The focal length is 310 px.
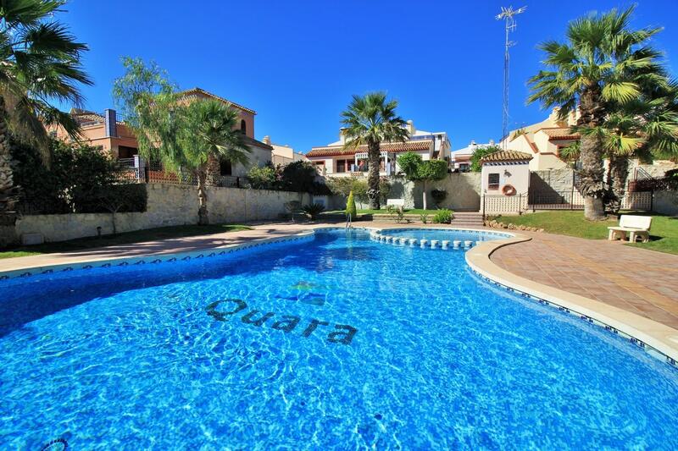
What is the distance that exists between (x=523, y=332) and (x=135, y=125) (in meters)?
16.0

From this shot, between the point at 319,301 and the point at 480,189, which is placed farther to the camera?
the point at 480,189

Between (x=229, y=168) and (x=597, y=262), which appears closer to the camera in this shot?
(x=597, y=262)

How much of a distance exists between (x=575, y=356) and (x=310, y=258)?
7972 mm

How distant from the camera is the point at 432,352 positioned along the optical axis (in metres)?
4.39

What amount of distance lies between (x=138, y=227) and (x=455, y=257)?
13.8m

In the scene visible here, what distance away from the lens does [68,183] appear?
12.0 meters

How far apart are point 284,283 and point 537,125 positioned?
1742 inches

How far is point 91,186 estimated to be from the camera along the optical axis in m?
12.8

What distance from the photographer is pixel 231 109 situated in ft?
57.9

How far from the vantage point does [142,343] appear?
4582 mm

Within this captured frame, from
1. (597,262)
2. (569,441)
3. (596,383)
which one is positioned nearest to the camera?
(569,441)

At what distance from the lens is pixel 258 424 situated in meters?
3.00

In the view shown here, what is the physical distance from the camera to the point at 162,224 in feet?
51.1

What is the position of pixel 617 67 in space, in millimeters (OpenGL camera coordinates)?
(11635, 6623, -12977)

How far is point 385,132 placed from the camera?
2327cm

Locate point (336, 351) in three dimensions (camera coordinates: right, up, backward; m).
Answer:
(-0.03, -1.80, -4.43)

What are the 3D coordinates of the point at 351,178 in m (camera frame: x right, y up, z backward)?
(1.16, 4.38, -29.19)

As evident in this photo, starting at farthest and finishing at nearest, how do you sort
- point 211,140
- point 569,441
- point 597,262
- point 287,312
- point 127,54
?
point 211,140 → point 127,54 → point 597,262 → point 287,312 → point 569,441

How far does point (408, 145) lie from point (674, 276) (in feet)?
95.3

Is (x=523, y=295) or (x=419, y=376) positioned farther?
(x=523, y=295)

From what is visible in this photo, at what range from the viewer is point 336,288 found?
24.0 feet

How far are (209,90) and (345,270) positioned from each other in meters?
22.9
